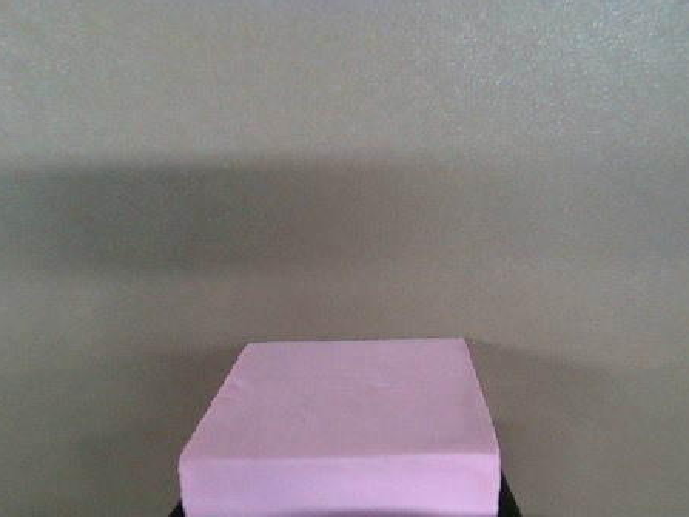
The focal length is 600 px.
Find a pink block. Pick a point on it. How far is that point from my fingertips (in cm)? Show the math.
Where the fingertips would meet: at (354, 477), depth ≈ 16.4 cm
Pink block: at (339, 462), depth ≈ 11.3 cm
Ahead = object depth - fingertip depth = 11.3 - 16.4 = -5.1 cm
Right of the fingertips ≈ 0.1 cm
Down from the fingertips ≈ -2.1 cm
Distance = sqrt(ahead^2 + right^2 + down^2) = sqrt((-5.1)^2 + 0.1^2 + (-2.1)^2) = 5.5 cm
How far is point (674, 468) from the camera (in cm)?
17.6
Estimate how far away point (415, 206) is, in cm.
15.8
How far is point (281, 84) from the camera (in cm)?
15.0
